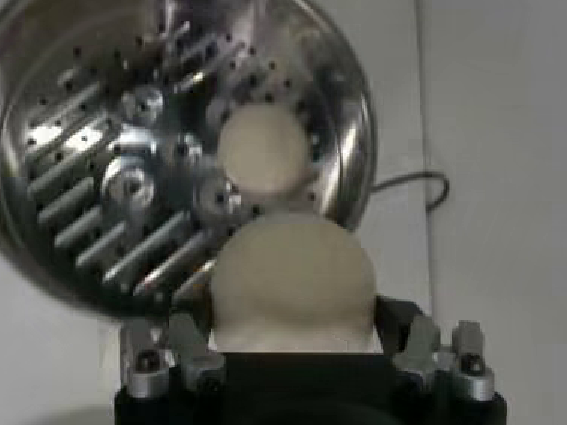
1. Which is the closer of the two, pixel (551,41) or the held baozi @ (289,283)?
the held baozi @ (289,283)
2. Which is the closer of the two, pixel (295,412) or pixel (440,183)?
pixel (295,412)
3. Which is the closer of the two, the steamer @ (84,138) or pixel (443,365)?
pixel (443,365)
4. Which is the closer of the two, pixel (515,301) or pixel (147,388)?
pixel (147,388)
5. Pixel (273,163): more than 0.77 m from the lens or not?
nope
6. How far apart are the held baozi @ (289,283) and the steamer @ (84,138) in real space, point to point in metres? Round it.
~0.26 m
